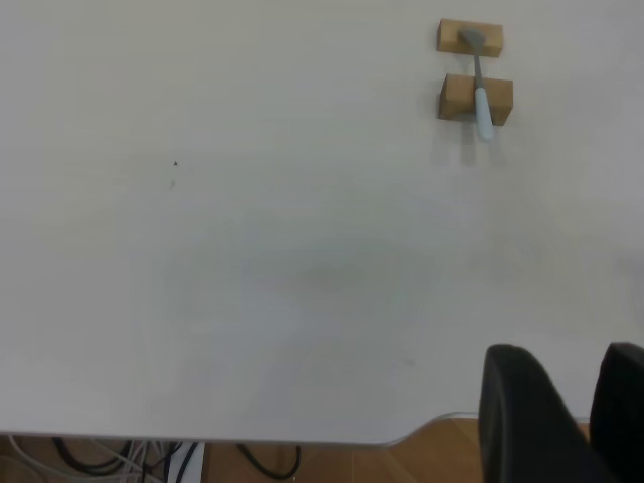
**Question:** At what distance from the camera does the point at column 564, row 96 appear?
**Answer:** That's 59.4 centimetres.

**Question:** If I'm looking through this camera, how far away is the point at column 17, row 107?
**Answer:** The depth is 57.5 centimetres.

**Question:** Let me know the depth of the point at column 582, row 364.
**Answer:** Estimated at 48.8 centimetres.

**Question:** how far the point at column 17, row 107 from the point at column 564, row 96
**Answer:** roughly 51.2 centimetres

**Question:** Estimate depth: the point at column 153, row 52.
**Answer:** It's about 60.4 centimetres away.

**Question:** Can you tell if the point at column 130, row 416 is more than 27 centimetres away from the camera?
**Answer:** yes

